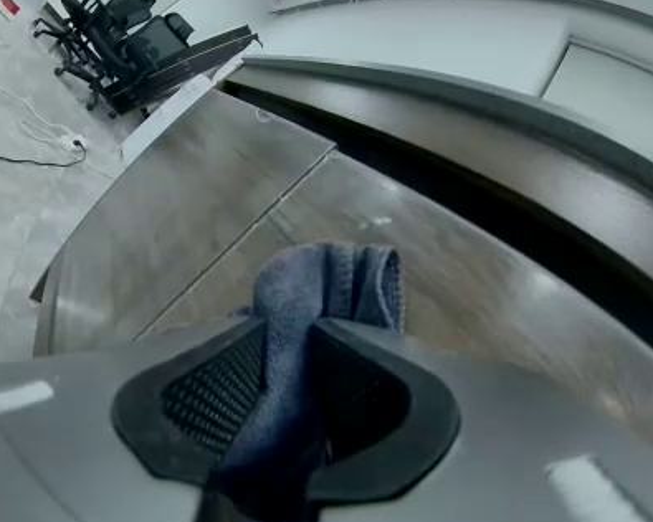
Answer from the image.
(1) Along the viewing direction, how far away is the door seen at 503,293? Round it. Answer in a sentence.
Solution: It's 0.1m away.
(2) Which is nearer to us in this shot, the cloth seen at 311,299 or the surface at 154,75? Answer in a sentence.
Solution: It's the cloth seen at 311,299.
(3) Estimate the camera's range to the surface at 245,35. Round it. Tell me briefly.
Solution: 1.8m from the camera.
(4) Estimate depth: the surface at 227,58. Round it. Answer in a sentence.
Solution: It's about 1.8m away.
